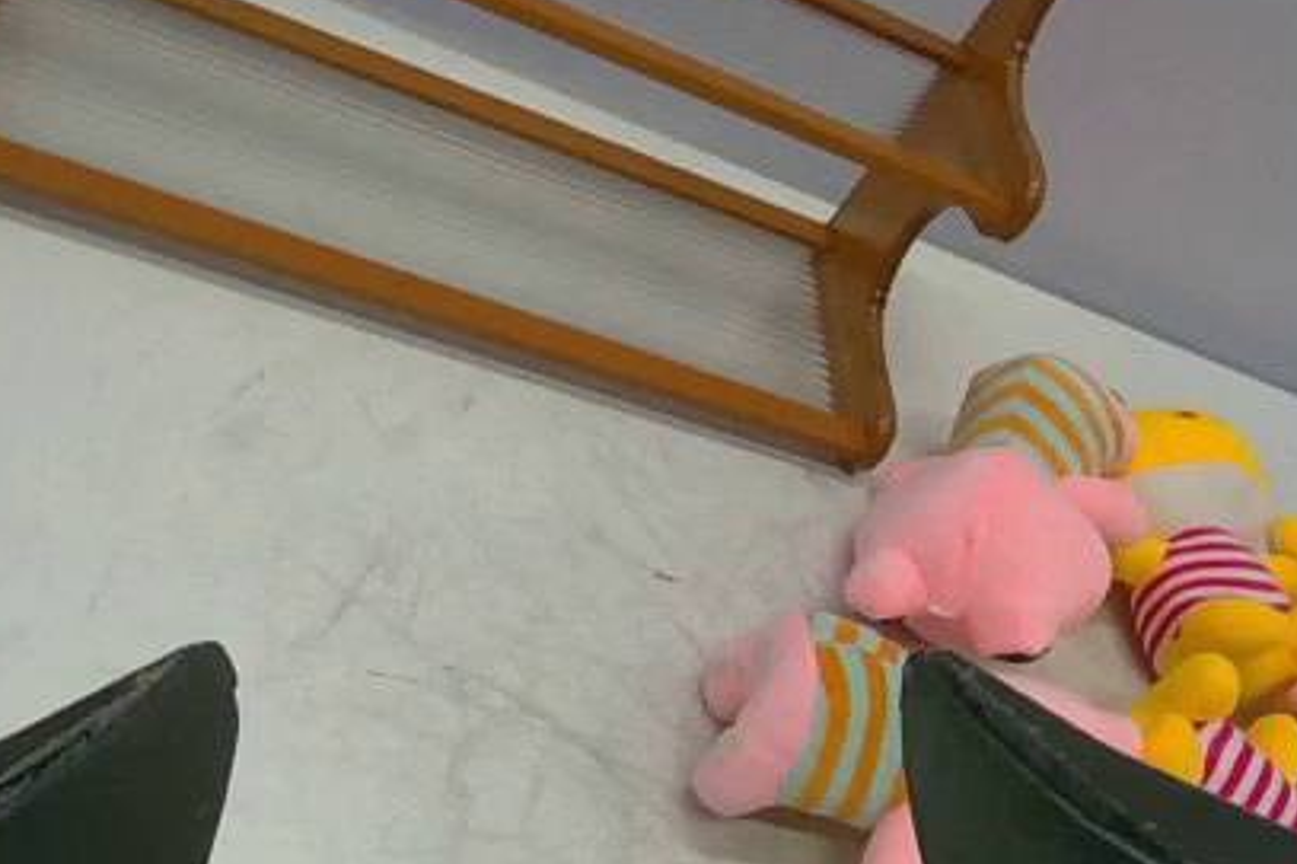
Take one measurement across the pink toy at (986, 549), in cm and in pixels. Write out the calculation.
True size ≈ 11.5 cm
Edges: (868, 510), (1107, 589)
Apparent size = √((1107 - 868)² + (589 - 510)²) = 252 px
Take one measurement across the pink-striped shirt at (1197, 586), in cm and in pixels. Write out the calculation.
True size ≈ 7.2 cm
Edges: (1131, 616), (1259, 560)
Apparent size = √((1259 - 1131)² + (616 - 560)²) = 140 px
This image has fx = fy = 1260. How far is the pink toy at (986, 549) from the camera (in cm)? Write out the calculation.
Depth = focal length × true size / apparent size = 1260 × 11.5 / 252 = 57.5 cm
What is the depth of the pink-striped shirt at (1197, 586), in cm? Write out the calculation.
Depth = focal length × true size / apparent size = 1260 × 7.2 / 140 = 64.8 cm
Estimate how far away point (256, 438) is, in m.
0.527
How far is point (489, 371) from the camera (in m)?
0.607
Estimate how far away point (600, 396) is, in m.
0.631
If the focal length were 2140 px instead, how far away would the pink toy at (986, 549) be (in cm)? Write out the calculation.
Depth = focal length × true size / apparent size = 2140 × 11.5 / 252 = 97.7 cm
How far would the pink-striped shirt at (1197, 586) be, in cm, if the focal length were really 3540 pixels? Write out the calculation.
Depth = focal length × true size / apparent size = 3540 × 7.2 / 140 = 182.1 cm
